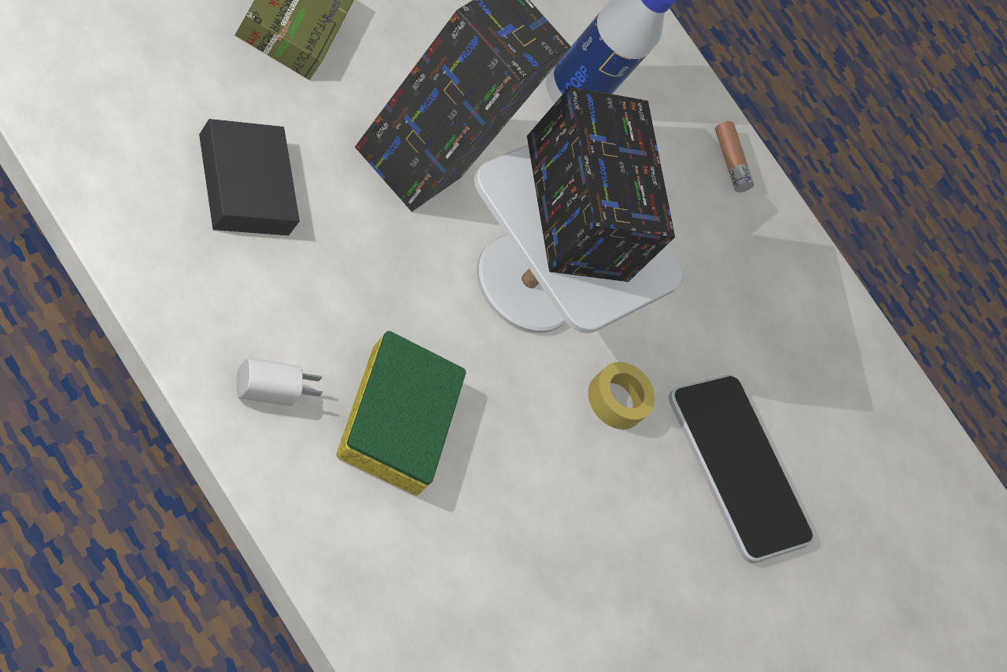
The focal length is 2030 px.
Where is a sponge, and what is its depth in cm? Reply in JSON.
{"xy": [401, 413], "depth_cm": 151.9}
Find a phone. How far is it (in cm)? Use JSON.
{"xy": [740, 468], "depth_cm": 167.2}
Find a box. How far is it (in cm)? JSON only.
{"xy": [460, 96], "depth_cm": 154.7}
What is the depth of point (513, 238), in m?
1.557
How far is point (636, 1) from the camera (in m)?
1.686
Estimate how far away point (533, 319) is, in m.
1.644
